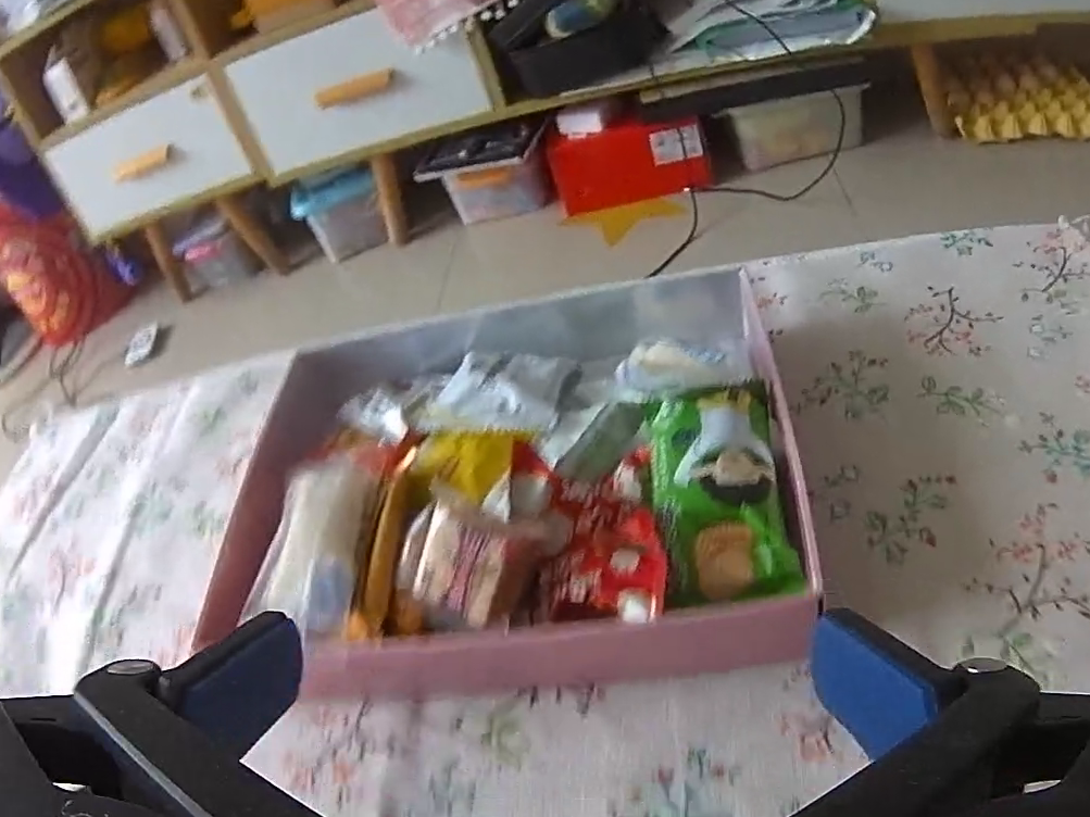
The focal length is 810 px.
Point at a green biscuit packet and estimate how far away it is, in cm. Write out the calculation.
Location: (716, 485)
Endpoints: (654, 507), (777, 487)
Size in the image = sqrt((777 - 654)**2 + (507 - 487)**2) = 125 px
Actual size ~ 4.8 cm
Depth = focal length * actual size / size in the image = 810 * 4.8 / 125 = 31.1 cm
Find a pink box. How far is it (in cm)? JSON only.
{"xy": [704, 308], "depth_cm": 41.2}
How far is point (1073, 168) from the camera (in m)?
0.966
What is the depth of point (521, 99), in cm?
107.5
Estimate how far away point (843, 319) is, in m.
0.410
